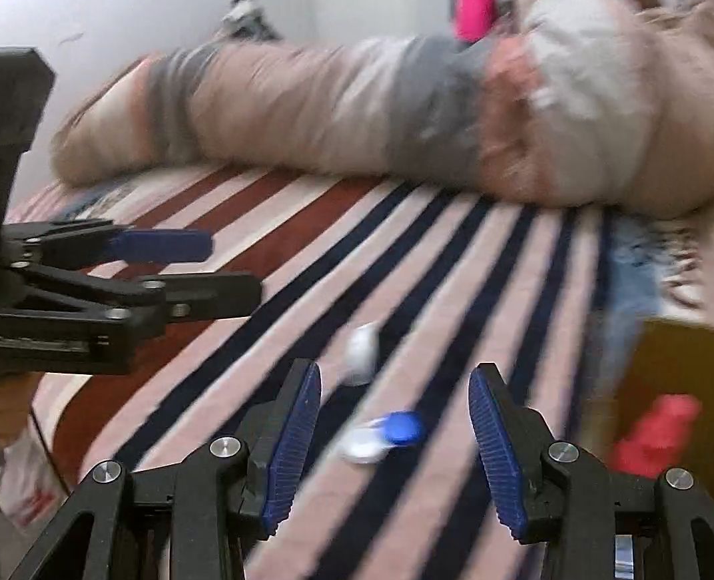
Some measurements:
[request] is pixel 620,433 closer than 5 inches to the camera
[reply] No
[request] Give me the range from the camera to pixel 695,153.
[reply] Its depth is about 398 millimeters.
